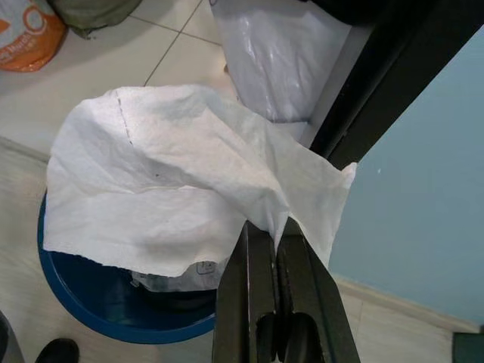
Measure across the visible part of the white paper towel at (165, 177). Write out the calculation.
Actual size ~ 13.5 cm
Endpoints: (51, 153), (340, 215)
Size in the image = sqrt((340 - 51)**2 + (215 - 153)**2) = 296 px
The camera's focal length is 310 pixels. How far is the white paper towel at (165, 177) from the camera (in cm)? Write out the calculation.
Depth = focal length * actual size / size in the image = 310 * 13.5 / 296 = 14.1 cm
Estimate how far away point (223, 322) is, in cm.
6.5
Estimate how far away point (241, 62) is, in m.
0.534
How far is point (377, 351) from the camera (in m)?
0.615
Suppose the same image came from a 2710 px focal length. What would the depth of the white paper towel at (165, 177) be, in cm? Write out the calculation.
Depth = focal length * actual size / size in the image = 2710 * 13.5 / 296 = 123.6 cm
